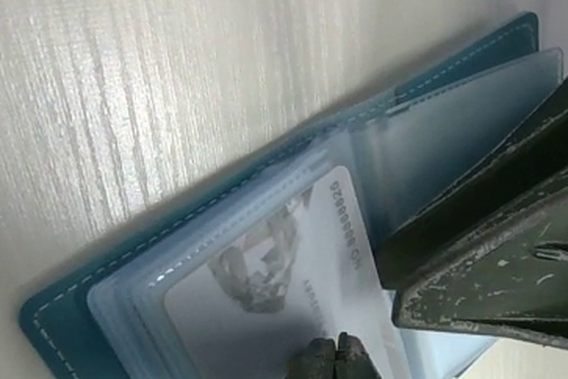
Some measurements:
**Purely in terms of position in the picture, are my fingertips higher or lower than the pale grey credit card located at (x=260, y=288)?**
Lower

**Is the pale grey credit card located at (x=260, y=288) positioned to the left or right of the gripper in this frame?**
Left

